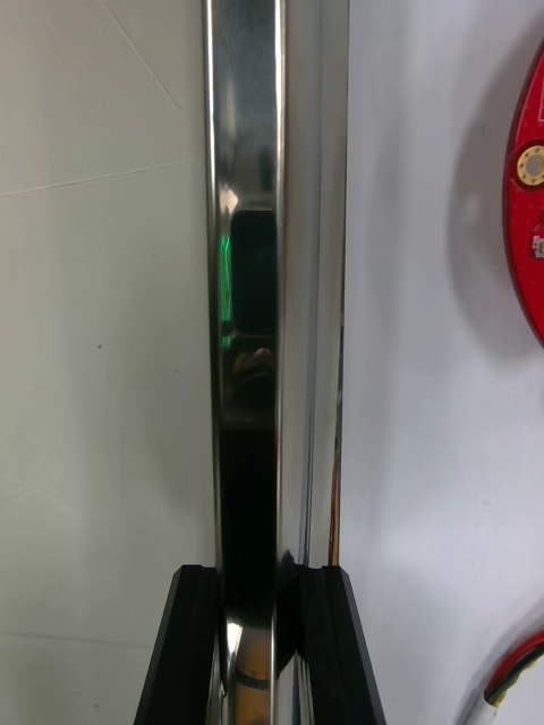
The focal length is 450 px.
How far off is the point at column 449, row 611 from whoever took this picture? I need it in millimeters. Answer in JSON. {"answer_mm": 111}
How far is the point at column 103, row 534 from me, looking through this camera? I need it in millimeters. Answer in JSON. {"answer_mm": 119}
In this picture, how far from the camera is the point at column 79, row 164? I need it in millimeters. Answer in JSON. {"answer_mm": 94}
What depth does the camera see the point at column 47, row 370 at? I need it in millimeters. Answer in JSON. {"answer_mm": 108}
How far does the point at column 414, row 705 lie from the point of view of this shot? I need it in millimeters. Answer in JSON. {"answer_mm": 120}
